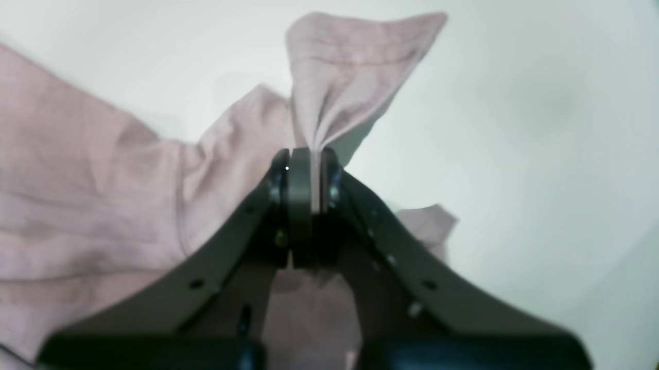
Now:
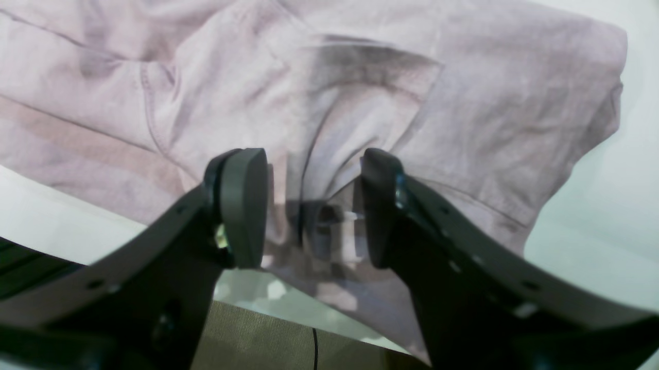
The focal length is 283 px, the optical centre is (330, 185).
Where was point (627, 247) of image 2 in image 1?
out of view
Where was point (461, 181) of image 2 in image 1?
out of view
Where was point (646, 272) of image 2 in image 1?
out of view
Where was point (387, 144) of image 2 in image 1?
out of view
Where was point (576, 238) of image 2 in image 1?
out of view
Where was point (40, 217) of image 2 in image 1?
out of view
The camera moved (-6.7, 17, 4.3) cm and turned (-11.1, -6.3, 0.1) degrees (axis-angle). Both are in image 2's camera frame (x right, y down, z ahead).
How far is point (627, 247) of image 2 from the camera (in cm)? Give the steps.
In image 1: out of view, so can't triangulate
Estimated depth ≈ 14.9 cm
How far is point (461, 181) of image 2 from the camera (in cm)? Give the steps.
In image 1: out of view, so can't triangulate
Estimated depth ≈ 13.5 cm
